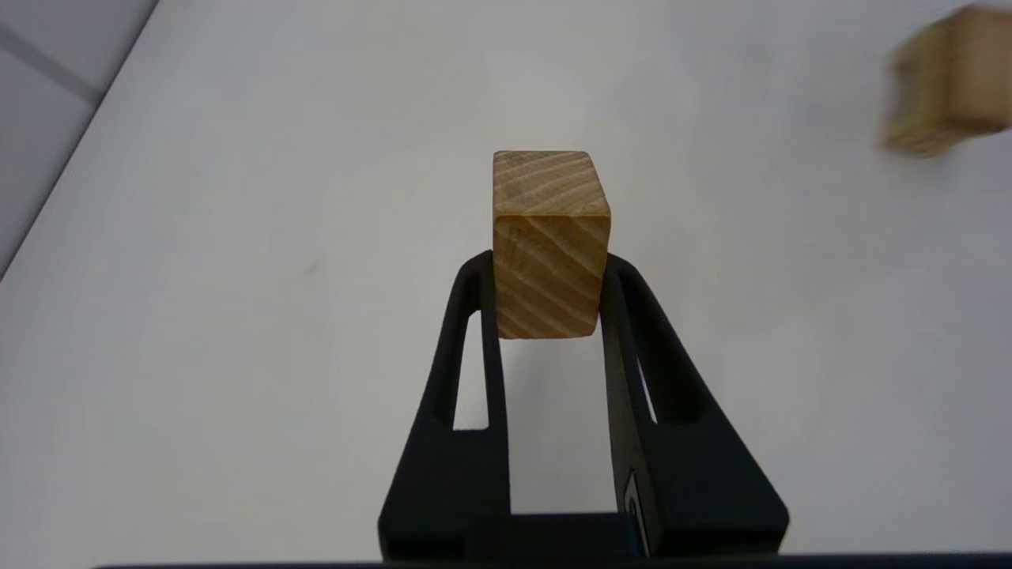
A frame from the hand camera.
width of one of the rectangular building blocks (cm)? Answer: 2.6 centimeters.
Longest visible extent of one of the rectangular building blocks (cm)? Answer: 4.7 centimeters.
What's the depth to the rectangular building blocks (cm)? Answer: 11.4 centimeters.
